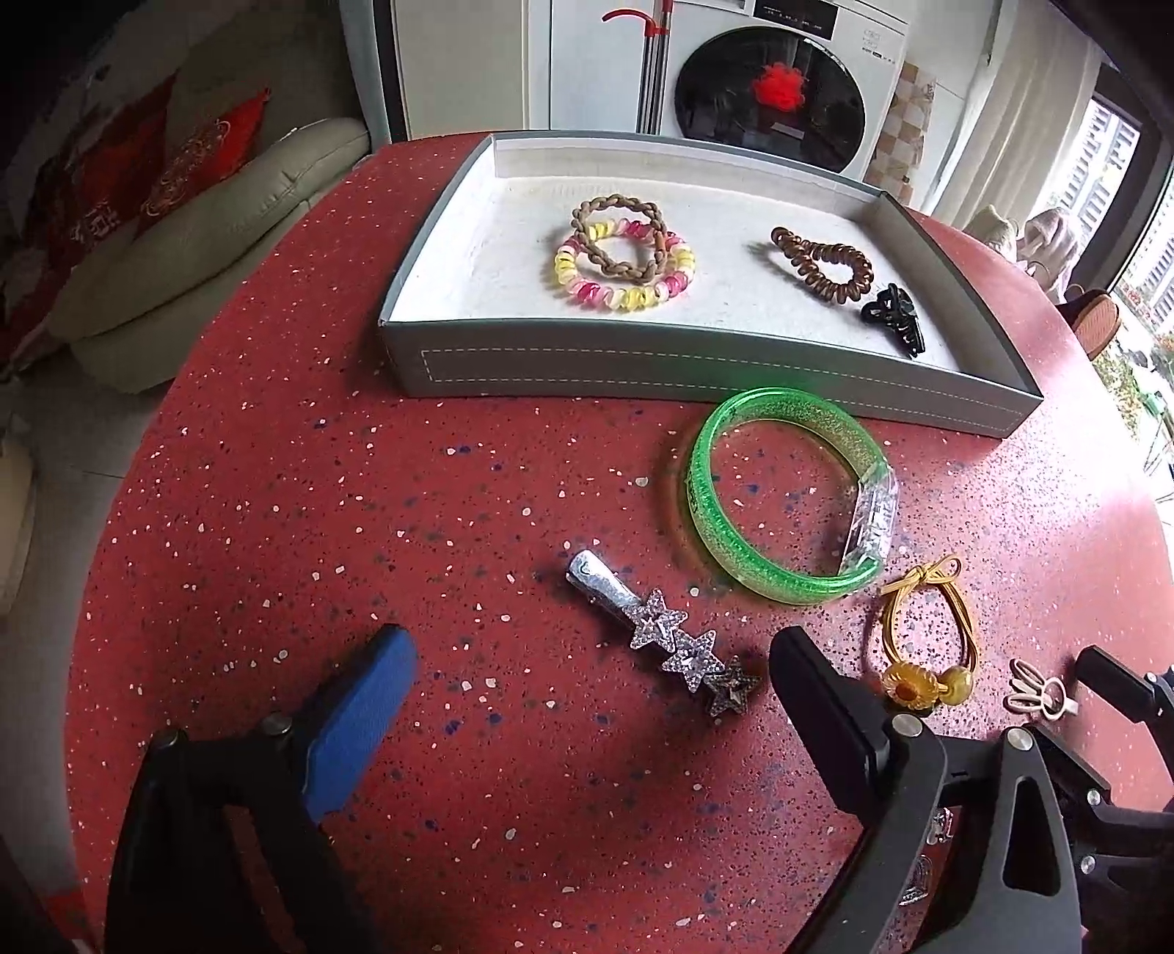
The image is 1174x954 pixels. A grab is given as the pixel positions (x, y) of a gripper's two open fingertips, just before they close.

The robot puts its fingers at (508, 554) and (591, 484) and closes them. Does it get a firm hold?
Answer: No

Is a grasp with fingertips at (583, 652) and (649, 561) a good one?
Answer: Yes

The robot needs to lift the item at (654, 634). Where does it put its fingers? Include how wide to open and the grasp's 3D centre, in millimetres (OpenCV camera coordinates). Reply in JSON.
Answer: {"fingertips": [[616, 692], [691, 579]], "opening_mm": 38, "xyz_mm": [18, 36, 119]}

